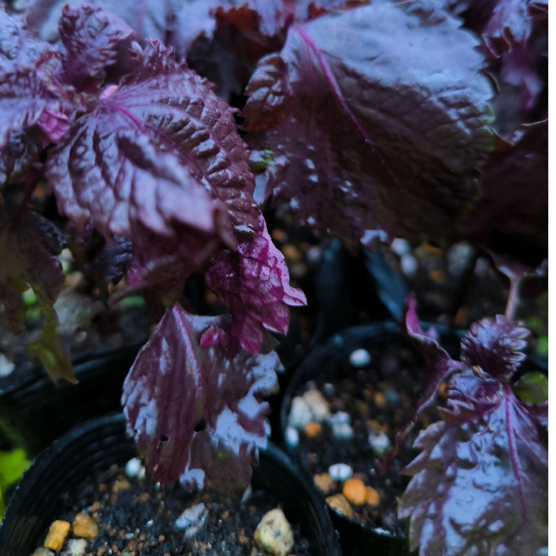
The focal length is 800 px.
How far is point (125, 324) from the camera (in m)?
0.34
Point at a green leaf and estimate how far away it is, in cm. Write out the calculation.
Pixel: (51, 344)
Endpoints: (37, 287), (59, 381)
Span in the image = √((59 − 37)² + (381 − 287)²) = 97 px
Physical span ≈ 3.2 cm
Distance = focal length × physical span / span in the image = 800 × 3.2 / 97 = 26.4 cm
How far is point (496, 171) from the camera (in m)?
0.28
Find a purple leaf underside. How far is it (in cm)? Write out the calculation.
Pixel: (197, 403)
Endpoints: (174, 305), (217, 487)
Span in the image = √((217 − 174)² + (487 − 305)²) = 187 px
Physical span ≈ 5.8 cm
Distance = focal length × physical span / span in the image = 800 × 5.8 / 187 = 24.8 cm
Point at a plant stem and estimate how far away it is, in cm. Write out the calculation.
Pixel: (513, 298)
Endpoints: (509, 319), (516, 278)
Span in the image = √((516 − 509)² + (319 − 278)²) = 42 px
Physical span ≈ 1.5 cm
Distance = focal length × physical span / span in the image = 800 × 1.5 / 42 = 28.6 cm
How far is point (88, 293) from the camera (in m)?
0.32
